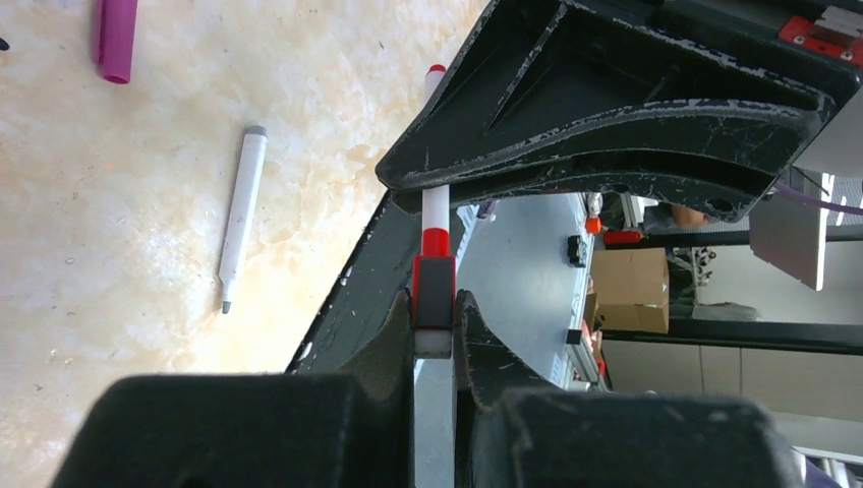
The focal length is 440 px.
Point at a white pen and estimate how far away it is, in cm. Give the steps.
Location: (246, 185)
Edges: (222, 312), (258, 126)
Apparent size = √((258 − 222)² + (312 − 126)²) = 189 px
Physical size ≈ 11.2 cm
Distance = focal length × physical size / apparent size = 440 × 11.2 / 189 = 26.1 cm
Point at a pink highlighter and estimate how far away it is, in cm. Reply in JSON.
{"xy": [118, 41], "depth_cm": 20.0}
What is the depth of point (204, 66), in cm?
24.5
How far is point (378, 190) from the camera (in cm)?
37.1
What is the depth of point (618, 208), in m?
1.456
